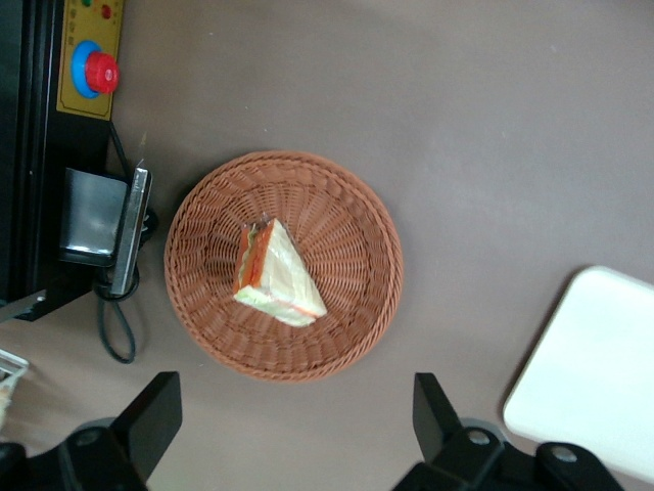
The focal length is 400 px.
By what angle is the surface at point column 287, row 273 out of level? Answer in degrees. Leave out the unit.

70

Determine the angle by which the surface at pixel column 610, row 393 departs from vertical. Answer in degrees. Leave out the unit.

89

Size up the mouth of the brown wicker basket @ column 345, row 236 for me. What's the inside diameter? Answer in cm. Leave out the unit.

27.4

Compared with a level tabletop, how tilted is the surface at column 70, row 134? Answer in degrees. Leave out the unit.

88

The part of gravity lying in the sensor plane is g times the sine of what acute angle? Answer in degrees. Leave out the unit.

12

